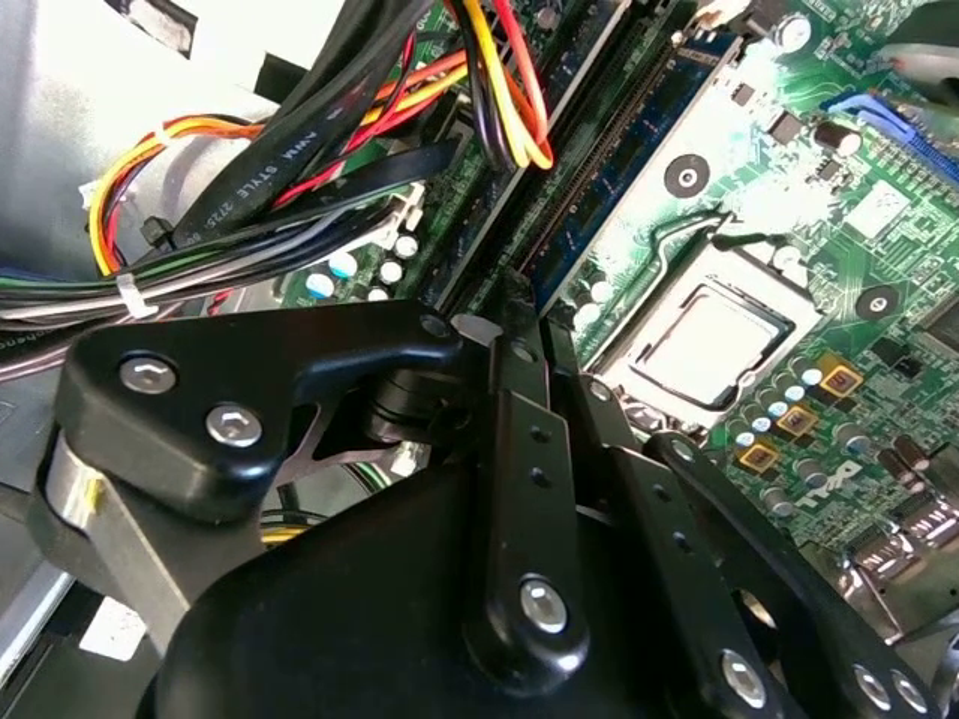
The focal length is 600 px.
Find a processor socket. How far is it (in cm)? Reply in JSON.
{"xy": [727, 318], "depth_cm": 17.4}
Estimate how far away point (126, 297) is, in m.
0.100
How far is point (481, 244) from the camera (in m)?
0.161
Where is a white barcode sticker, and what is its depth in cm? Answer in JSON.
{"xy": [114, 632], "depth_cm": 12.4}
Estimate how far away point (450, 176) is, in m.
0.150
